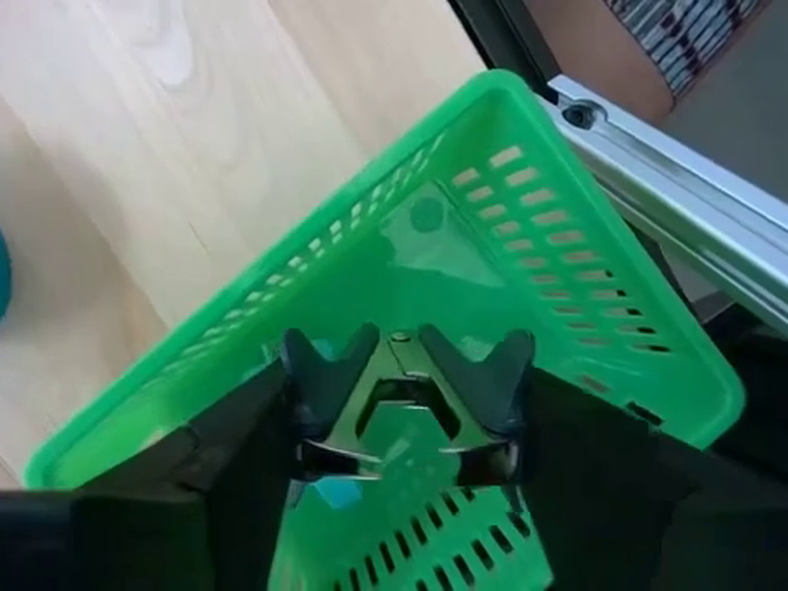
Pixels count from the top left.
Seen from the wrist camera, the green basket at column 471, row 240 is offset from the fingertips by 3 cm to the right.
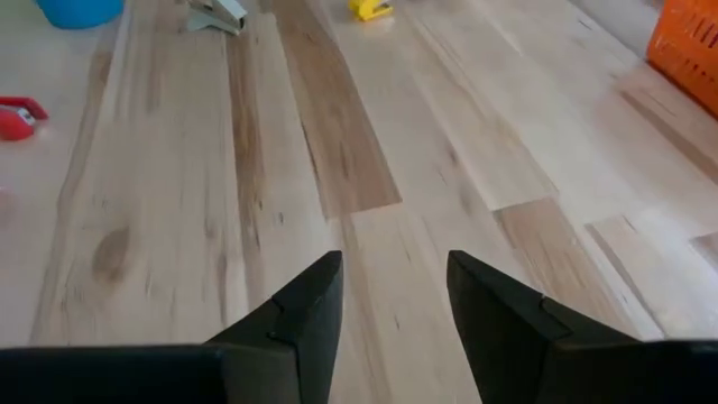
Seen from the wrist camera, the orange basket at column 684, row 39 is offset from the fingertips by 21 cm to the right.
